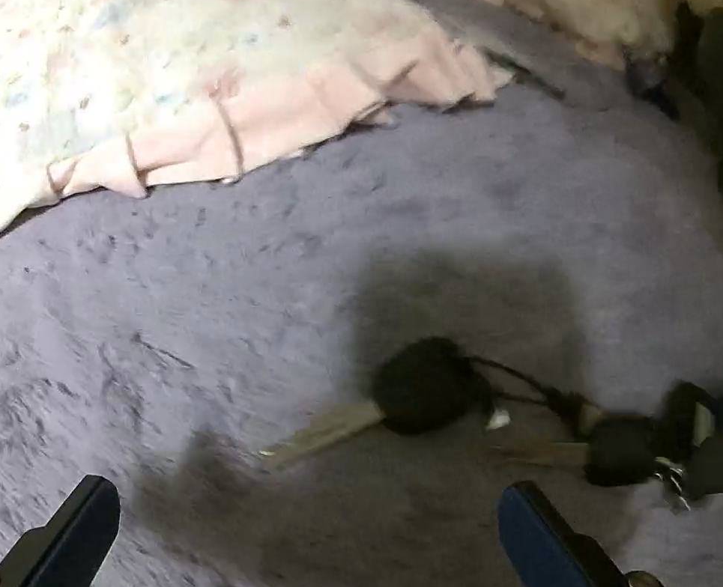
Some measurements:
> Distance from the surface at (71, 364) to the surface at (205, 545)?
A: 44 mm B: 91 mm
B
> Could you check which is nearer to the camera, the surface at (174, 353) or the surface at (205, 545)?
A: the surface at (205, 545) B: the surface at (174, 353)
A
> What's the depth to the surface at (163, 91)?
A: 212 mm B: 133 mm
A
